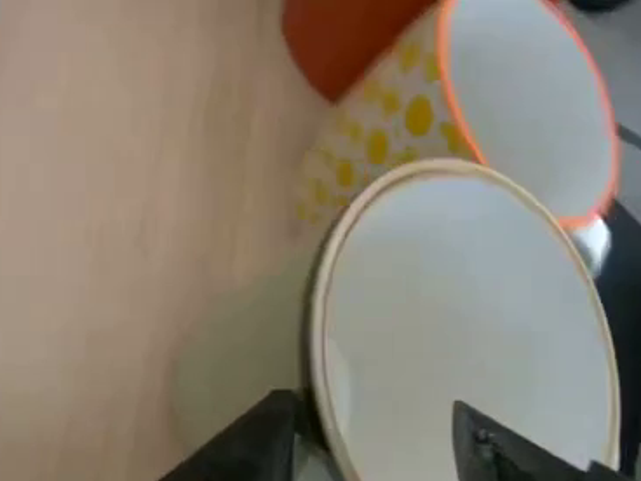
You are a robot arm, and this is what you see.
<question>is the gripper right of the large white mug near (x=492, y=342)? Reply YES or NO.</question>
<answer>NO</answer>
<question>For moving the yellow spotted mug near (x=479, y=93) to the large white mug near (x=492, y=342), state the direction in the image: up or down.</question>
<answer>down</answer>
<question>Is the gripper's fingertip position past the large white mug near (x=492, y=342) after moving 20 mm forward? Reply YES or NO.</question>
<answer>NO</answer>
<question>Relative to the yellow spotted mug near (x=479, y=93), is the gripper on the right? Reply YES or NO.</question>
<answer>NO</answer>
